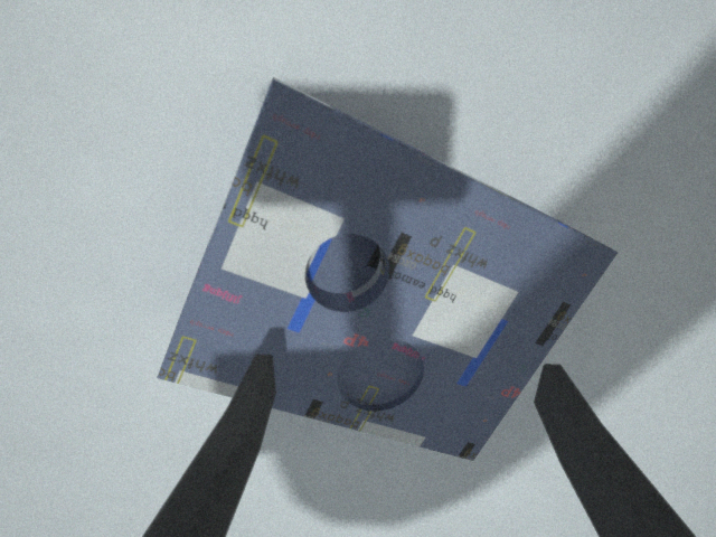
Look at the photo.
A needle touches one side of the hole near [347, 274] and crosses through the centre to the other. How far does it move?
Approximately 2.4 cm
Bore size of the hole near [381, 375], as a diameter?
Approximately 2.8 cm
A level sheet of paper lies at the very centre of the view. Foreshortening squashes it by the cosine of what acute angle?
Approximately 25°
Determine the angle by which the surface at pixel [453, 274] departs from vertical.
Approximately 90°
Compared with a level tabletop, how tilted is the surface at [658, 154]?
Approximately 0°
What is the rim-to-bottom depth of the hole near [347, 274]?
Approximately 1.2 cm
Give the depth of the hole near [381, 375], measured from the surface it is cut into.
Approximately 0.3 cm
